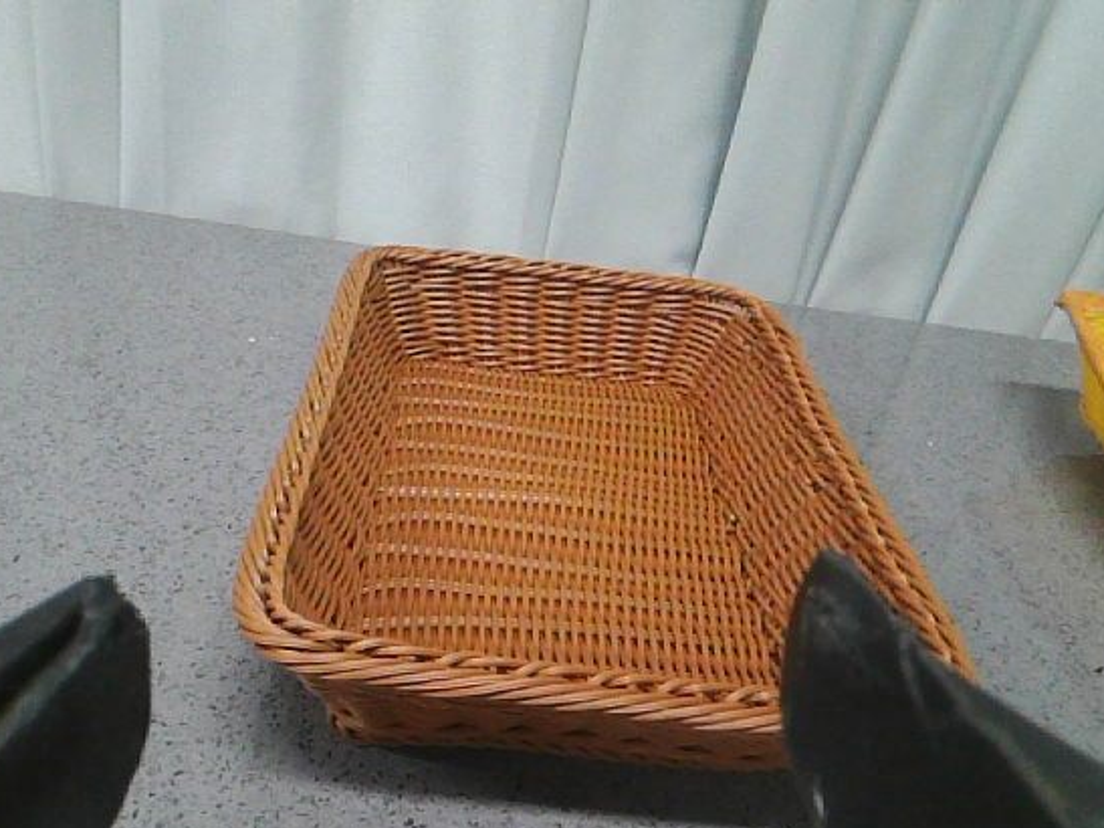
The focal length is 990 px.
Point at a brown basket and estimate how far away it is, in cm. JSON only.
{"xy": [560, 485], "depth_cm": 48.5}
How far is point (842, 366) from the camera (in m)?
0.687
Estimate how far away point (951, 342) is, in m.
0.756
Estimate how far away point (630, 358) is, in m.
0.588
